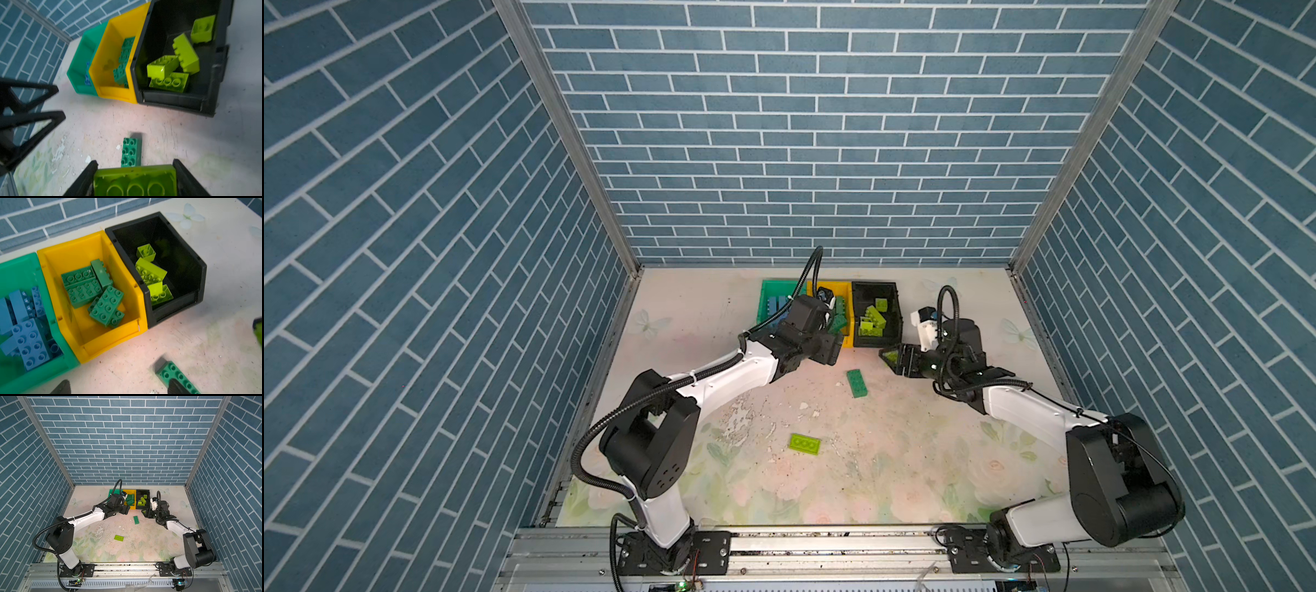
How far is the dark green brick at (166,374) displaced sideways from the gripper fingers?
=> Should be 79 mm right.
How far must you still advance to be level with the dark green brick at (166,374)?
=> Approximately 74 mm.
